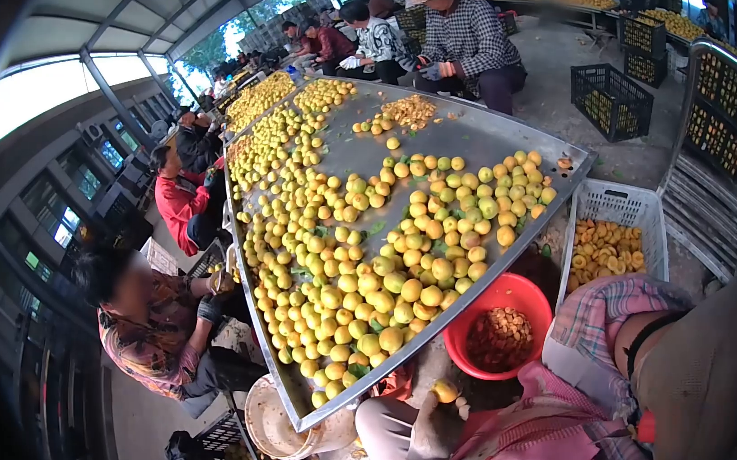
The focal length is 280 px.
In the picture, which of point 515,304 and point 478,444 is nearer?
point 478,444

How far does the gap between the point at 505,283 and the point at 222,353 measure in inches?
36.71

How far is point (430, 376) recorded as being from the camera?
84.4 cm

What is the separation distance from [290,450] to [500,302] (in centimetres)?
88.6

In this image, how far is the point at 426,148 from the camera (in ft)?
3.068

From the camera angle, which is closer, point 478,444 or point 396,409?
point 478,444

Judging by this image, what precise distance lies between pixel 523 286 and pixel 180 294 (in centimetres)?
117.5

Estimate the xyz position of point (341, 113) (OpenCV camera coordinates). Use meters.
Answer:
(-0.161, -0.656, 1.462)

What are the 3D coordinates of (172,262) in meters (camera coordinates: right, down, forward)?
(-1.298, 0.213, 1.481)

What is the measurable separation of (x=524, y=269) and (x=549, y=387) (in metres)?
0.663

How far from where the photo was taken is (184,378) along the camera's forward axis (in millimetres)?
645

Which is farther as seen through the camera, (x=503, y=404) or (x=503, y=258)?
(x=503, y=404)

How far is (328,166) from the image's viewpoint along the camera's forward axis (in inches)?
45.29

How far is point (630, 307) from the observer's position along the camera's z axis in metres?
0.165

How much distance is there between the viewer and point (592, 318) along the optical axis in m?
0.211

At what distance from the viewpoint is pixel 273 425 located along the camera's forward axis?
2.435 ft

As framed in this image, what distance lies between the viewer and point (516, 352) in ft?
2.341

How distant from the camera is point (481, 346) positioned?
2.609ft

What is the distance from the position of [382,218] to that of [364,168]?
0.896 ft

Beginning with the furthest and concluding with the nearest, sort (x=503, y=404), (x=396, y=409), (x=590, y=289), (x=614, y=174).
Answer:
(x=614, y=174)
(x=503, y=404)
(x=396, y=409)
(x=590, y=289)

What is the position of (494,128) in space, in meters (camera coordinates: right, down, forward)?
(0.433, -0.354, 0.845)

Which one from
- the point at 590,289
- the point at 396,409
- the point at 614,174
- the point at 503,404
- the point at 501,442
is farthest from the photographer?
the point at 614,174

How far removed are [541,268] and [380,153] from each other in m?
0.799
